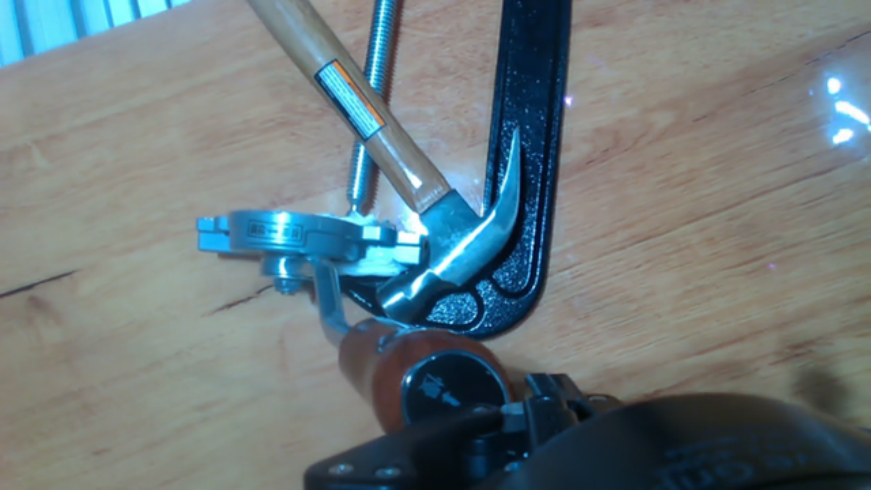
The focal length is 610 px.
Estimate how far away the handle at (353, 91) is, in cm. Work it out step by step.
Physical span: about 2.6 cm
Opposite edges: (334, 107), (366, 81)
Apparent span = sqrt((366 - 334)^2 + (107 - 81)^2) = 41 px
Depth = focal length * physical span / apparent span = 610 * 2.6 / 41 = 38.7 cm
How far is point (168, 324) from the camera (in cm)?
43.1
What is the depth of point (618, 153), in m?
0.411
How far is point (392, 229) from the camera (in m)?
0.385
